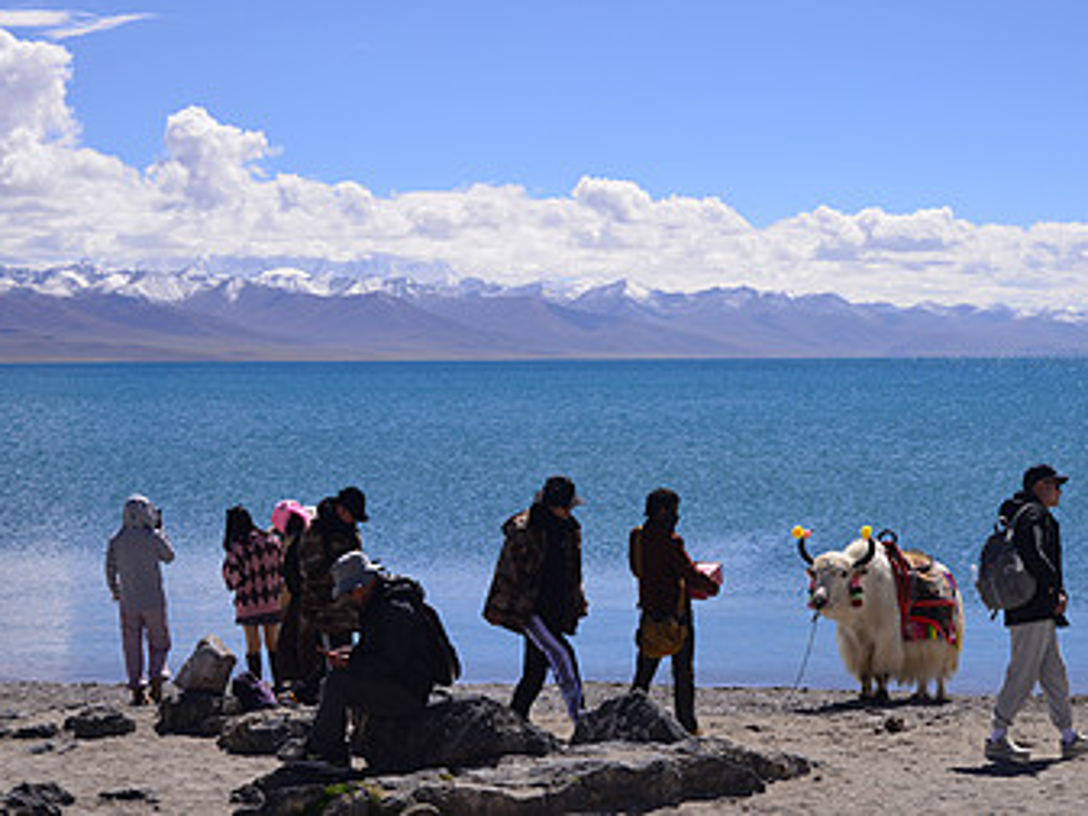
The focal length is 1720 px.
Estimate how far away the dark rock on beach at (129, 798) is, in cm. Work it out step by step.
Edges: (98, 796), (159, 800)
Real size ≈ 32.5 cm
Apparent size = √((159 − 98)² + (800 − 796)²) = 61 px
Distance from the camera = focal length × real size / apparent size = 1720 × 32.5 / 61 = 916.4 cm
